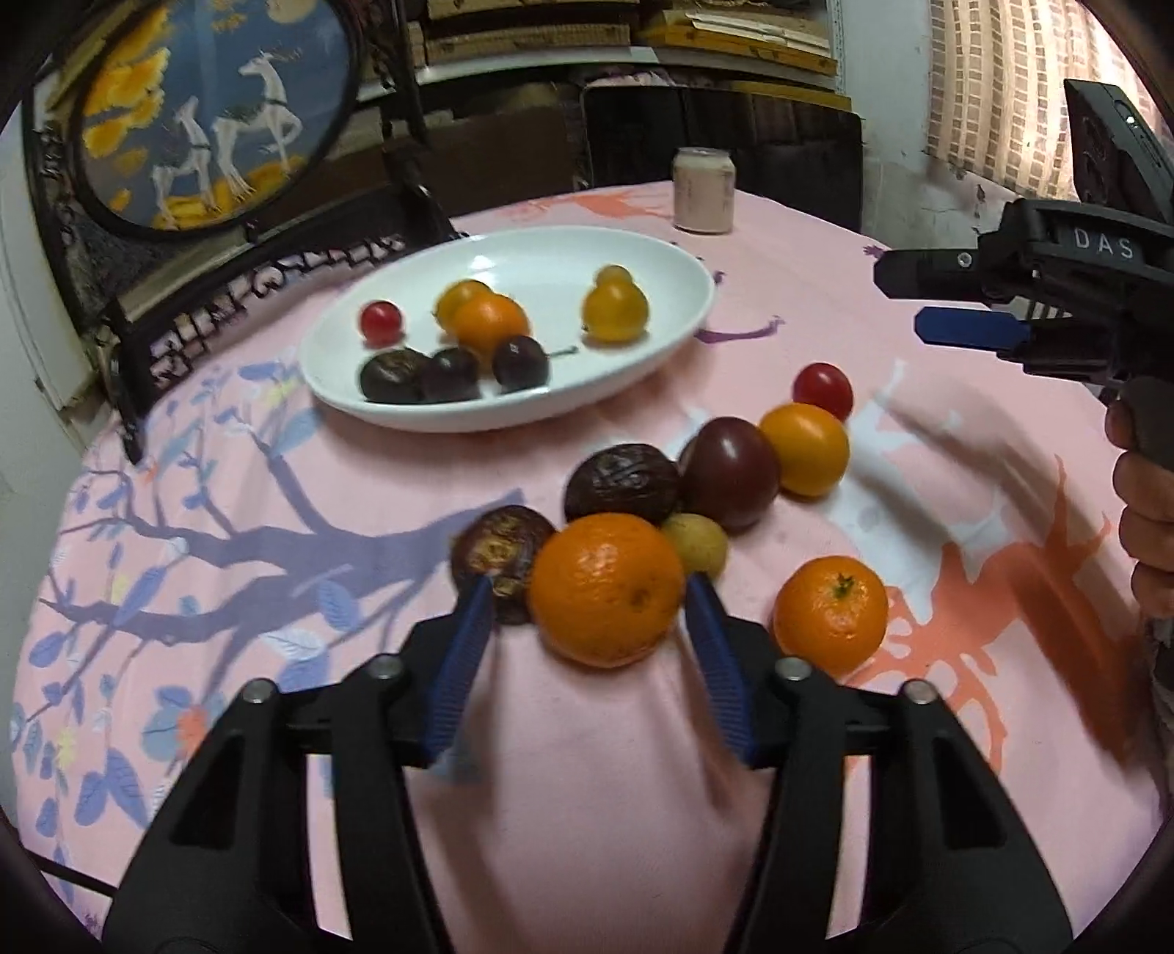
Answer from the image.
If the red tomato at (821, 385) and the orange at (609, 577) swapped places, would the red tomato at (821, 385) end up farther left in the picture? yes
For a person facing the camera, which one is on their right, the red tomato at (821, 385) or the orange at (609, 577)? the orange
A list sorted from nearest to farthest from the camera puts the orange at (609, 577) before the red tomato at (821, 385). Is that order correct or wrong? correct
